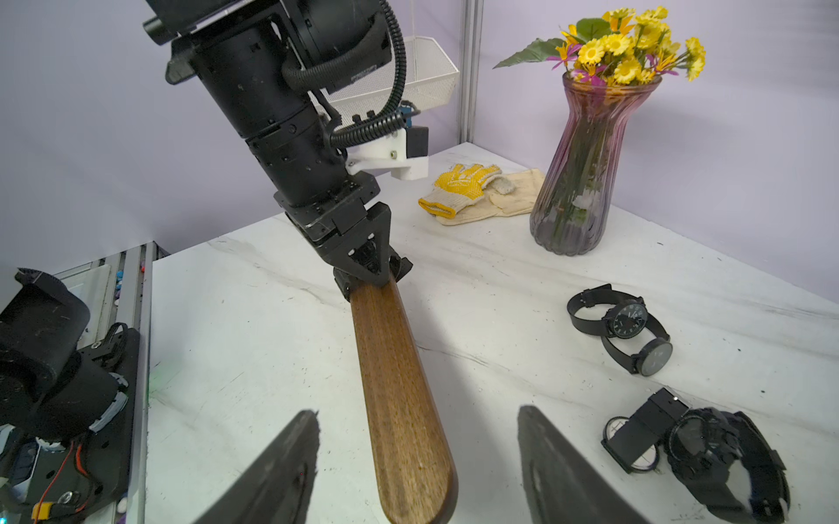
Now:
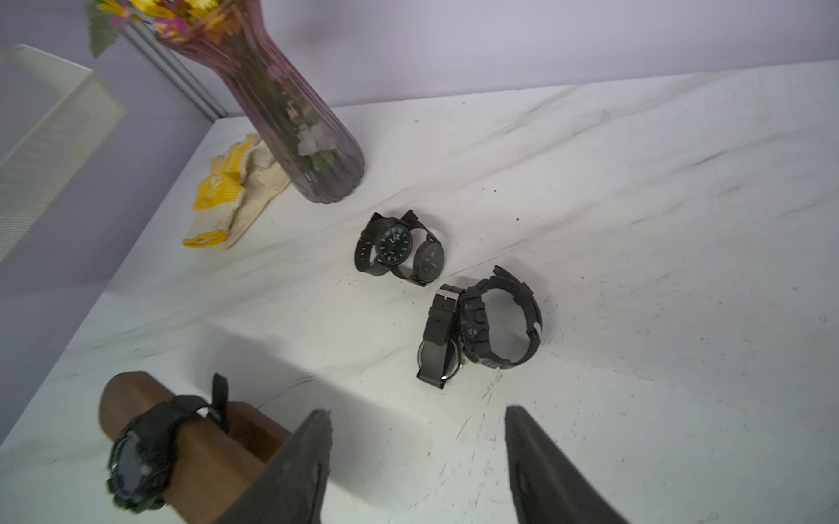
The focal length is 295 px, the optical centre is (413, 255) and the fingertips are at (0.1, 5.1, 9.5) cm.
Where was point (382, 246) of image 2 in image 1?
[619, 312]
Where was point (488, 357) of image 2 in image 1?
[709, 487]
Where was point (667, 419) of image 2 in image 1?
out of view
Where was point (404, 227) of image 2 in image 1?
[643, 313]
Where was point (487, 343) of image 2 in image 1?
[724, 475]
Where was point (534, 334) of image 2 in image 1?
[776, 510]
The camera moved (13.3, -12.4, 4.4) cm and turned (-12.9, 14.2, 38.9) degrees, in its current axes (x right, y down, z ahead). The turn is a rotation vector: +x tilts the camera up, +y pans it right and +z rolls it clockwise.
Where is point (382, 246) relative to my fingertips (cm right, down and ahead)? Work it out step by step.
In image 1: (619, 312)
Lens distortion: small
With the camera's turn undone = (619, 312) rotated by (12.9, -14.2, -38.9) degrees = (504, 141)
Shift in x = 504 - 382 = 122 px
Pixels from centre = 504 - 413 = 91 px
Depth = (focal length * move right - pixels from centre * move ahead) / shift = (295 * 13.3 - 91 * 4.4) / 122 = (3923.5 - 400.4) / 122 = 3523.1 / 122 = 28.9 cm
Right of the camera = (x - centre x) * depth / focal length = (382 - 413) * 28.9 / 295 = -3.0 cm
Down from the camera = (y - centre y) * depth / focal length = (246 - 255) * 28.9 / 295 = -0.9 cm
From the fingertips = (right, down, depth) - fingertips = (-3.0, -0.9, 28.9) - (0.1, 5.1, 9.5) = (-3.1, -6.0, 19.4) cm
Between the fingers? no
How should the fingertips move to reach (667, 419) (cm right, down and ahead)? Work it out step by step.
In image 1: out of view, so can't triangulate
Depth by eye ~ 21.0 cm
Right of the camera ~ 18.1 cm
Down from the camera ~ 10.9 cm
From the fingertips = (right, down, depth) - fingertips = (18.1, 10.9, 21.0) - (0.1, 5.1, 9.5) = (18.0, 5.8, 11.5) cm
Between the fingers? no
